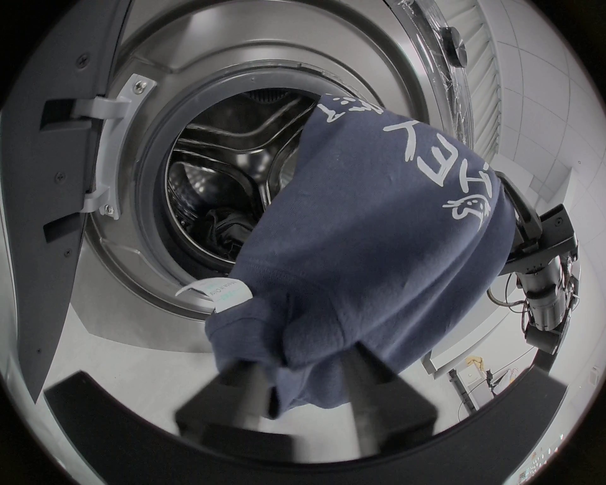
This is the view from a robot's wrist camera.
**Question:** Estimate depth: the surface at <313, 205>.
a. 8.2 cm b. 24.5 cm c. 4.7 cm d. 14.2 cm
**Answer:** a.

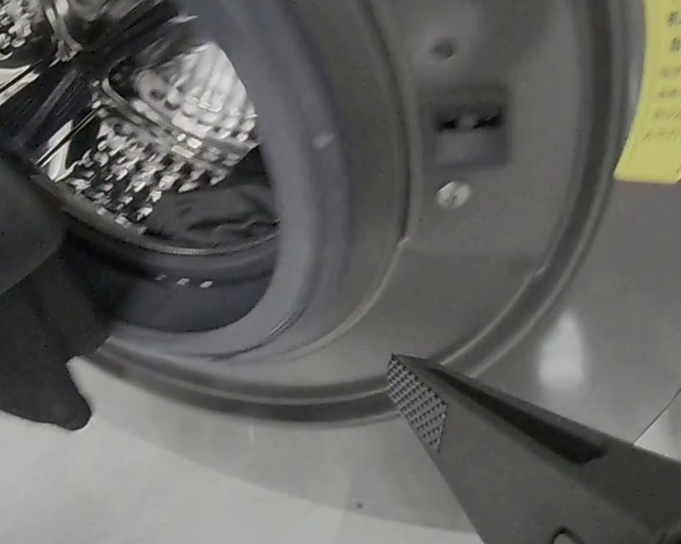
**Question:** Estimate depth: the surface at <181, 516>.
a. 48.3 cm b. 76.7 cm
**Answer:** a.

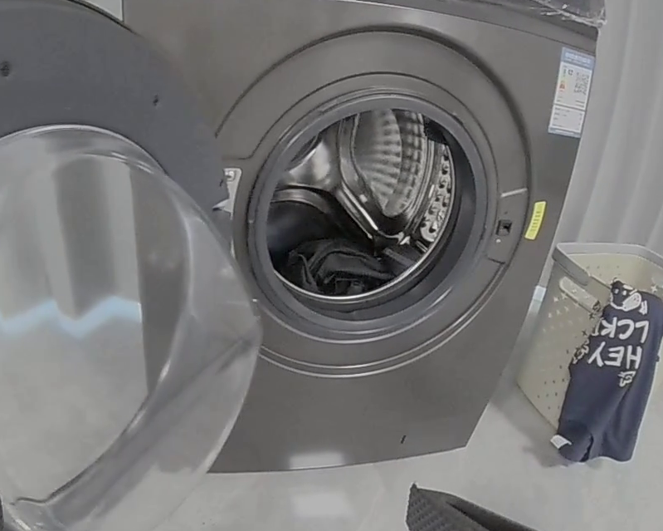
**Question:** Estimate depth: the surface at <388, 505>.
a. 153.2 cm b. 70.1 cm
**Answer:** b.

